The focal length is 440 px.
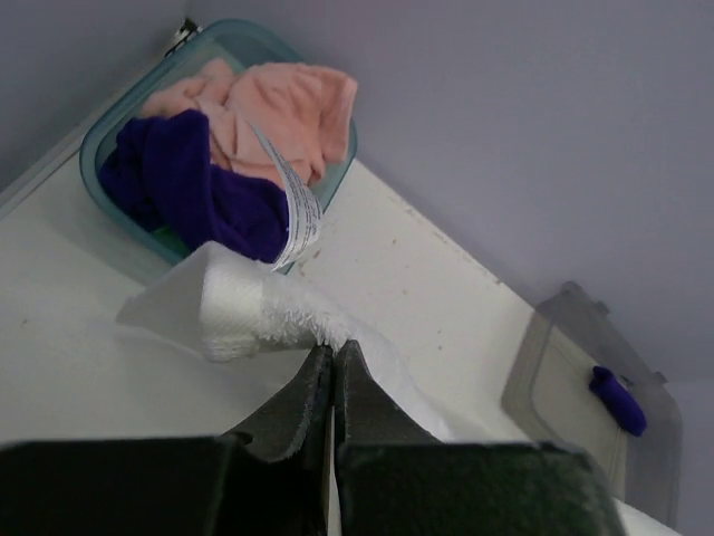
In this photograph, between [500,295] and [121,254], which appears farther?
[500,295]

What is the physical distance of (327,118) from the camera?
62.1 cm

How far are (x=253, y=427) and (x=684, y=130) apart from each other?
65.8 centimetres

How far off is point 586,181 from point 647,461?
617mm

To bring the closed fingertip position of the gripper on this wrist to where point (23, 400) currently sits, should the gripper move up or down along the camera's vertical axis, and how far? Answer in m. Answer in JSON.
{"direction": "down", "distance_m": 0.097}

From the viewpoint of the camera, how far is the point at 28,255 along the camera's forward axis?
1.456ft

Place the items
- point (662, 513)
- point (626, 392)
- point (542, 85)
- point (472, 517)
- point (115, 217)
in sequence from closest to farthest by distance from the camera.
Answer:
point (472, 517), point (115, 217), point (542, 85), point (662, 513), point (626, 392)

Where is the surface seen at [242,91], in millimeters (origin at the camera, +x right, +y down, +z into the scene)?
(-154, -228, 546)

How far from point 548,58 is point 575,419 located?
66.3 cm

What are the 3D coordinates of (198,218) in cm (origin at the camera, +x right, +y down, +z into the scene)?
(-17.0, -5.5, 44.4)

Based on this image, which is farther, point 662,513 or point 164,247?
point 662,513

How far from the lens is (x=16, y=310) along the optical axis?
1.391 ft

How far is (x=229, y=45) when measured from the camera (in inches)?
23.43

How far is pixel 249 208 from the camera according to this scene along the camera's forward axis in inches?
18.61

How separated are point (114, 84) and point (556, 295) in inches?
31.91

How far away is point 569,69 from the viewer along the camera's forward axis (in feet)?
1.733

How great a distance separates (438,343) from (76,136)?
1.897ft

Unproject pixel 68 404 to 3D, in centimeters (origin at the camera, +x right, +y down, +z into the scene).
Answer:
(-29.2, 13.1, 42.4)

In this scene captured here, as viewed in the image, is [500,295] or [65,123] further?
[500,295]

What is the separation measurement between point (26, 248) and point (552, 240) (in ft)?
2.442

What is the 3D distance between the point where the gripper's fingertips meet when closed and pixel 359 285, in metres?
0.515

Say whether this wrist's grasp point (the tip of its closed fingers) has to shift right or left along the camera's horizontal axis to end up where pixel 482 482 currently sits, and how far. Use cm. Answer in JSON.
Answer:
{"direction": "right", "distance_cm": 1.7}

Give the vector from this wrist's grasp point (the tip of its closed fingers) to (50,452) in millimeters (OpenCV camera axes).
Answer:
(-16, -11, -115)

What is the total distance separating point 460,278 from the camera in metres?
0.791

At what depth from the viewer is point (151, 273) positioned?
19.81 inches

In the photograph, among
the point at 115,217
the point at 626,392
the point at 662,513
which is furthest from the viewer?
the point at 626,392

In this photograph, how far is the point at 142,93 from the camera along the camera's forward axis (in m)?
0.470
